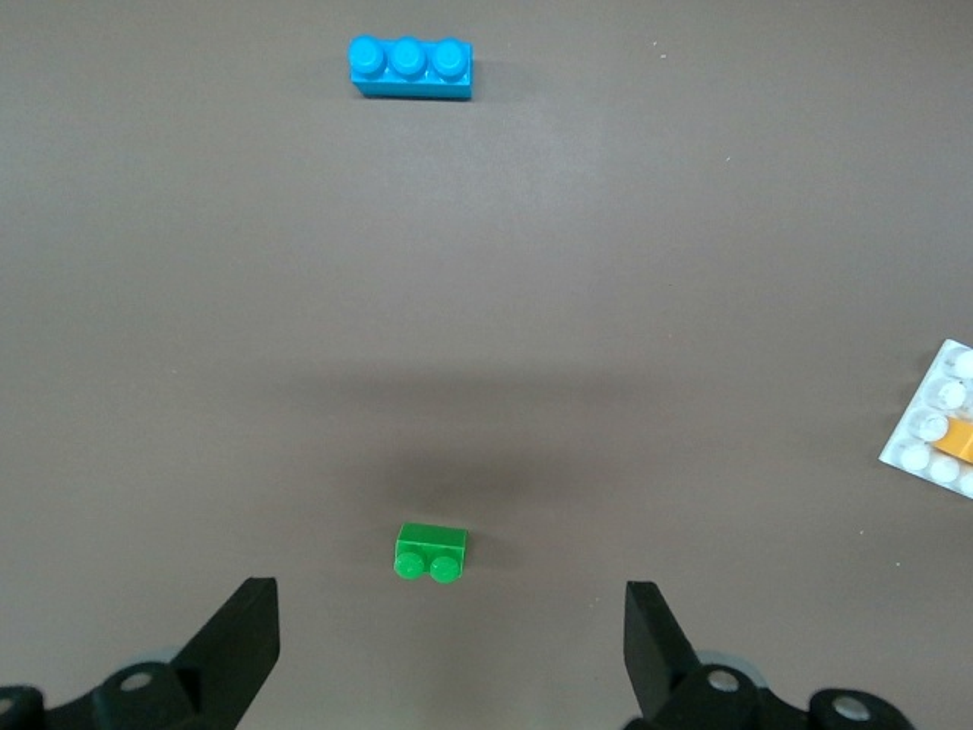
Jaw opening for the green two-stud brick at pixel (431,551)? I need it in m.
0.063
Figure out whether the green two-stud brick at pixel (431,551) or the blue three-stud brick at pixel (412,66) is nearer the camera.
blue three-stud brick
